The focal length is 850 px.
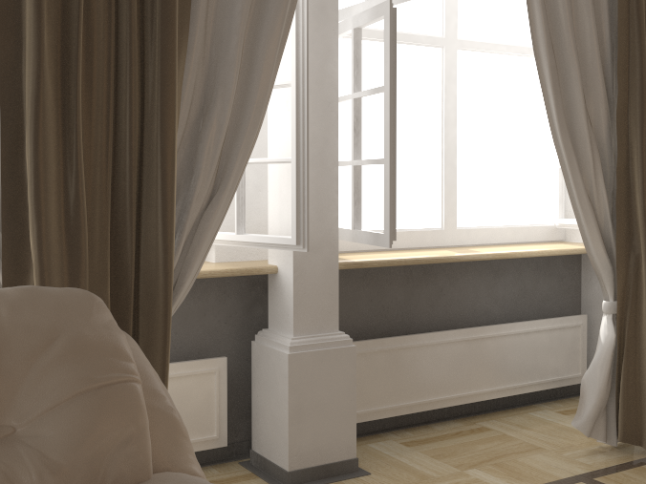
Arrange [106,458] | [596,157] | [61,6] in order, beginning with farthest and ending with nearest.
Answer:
[596,157], [61,6], [106,458]

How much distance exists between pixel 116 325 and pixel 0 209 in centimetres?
73

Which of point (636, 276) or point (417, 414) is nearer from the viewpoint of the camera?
point (636, 276)

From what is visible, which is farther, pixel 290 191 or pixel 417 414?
pixel 417 414

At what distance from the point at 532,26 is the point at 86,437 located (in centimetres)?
240

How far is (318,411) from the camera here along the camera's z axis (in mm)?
3196

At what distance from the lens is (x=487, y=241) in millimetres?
4279

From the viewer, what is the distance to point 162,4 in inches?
93.1

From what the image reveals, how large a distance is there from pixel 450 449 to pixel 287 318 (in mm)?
966

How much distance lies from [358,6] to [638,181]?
1.34m

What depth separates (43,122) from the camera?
217 cm

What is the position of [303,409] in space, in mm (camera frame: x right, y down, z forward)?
(-72, 617, 3161)

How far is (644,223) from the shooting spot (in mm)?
3398

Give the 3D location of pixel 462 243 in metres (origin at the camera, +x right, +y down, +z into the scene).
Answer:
(0.69, 0.01, 4.19)

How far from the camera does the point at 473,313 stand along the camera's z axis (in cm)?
411

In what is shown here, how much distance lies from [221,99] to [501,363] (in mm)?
2154

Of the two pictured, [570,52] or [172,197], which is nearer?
[172,197]

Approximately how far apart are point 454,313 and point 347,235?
0.84 meters

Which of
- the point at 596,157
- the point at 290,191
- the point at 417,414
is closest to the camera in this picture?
the point at 290,191

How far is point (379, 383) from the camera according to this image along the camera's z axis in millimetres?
3710

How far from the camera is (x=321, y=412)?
3203mm

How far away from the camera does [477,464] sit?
340 centimetres

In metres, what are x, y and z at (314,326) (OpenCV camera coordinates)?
(-0.03, 0.32, 3.22)
